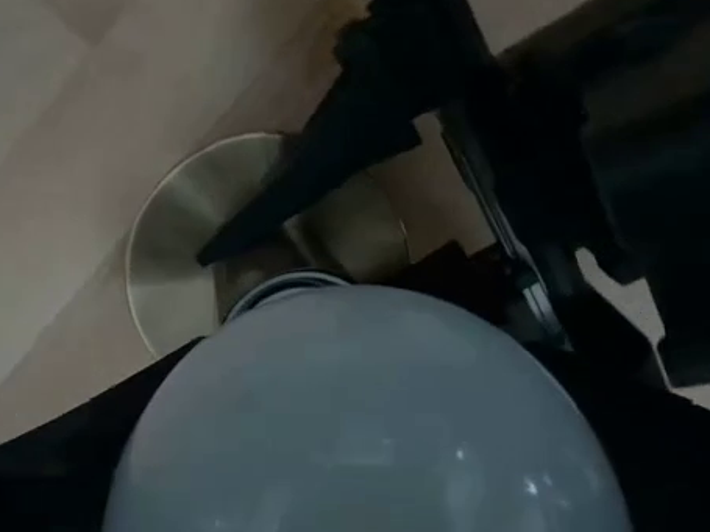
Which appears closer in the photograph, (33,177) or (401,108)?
(401,108)

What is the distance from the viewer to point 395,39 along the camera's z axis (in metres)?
0.120

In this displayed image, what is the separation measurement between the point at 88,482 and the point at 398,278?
5.34 inches

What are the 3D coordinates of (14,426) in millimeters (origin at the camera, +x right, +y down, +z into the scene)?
(-127, 60, 178)

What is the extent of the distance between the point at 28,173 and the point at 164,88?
0.053 meters

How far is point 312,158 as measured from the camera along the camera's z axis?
0.140 metres

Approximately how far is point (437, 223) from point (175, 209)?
0.098 meters

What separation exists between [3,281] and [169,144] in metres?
0.074

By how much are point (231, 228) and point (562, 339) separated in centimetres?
10.6

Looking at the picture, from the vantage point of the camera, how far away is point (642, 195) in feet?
0.274

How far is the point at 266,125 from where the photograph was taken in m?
0.175

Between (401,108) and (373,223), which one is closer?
(401,108)

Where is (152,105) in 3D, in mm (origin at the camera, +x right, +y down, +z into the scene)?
(-68, -54, 164)

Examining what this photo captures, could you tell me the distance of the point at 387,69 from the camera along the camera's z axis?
12.0cm

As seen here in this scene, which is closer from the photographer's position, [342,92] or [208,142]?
[342,92]

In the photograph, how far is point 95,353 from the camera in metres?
0.179

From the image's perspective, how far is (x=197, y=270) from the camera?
0.586 ft

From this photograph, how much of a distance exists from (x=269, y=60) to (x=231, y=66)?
1.3cm

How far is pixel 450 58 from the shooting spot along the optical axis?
12.3 centimetres

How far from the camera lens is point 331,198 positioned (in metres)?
0.183

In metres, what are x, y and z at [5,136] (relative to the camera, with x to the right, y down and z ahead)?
(-0.113, -0.042, 0.155)
